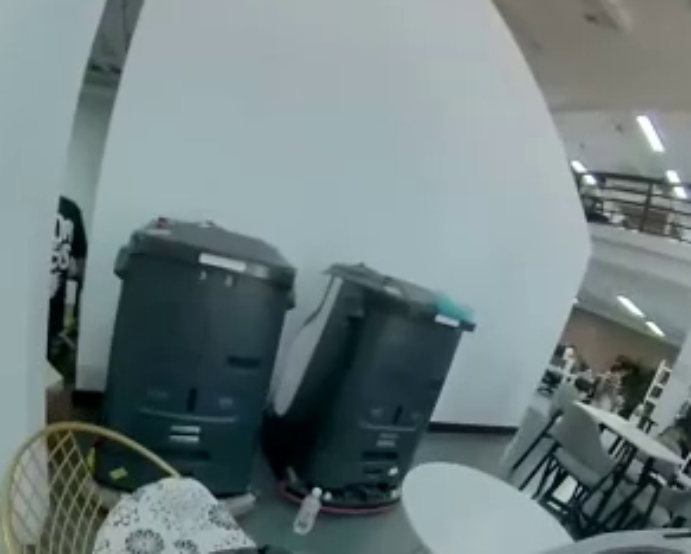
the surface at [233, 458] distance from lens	119 cm
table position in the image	[481, 517]
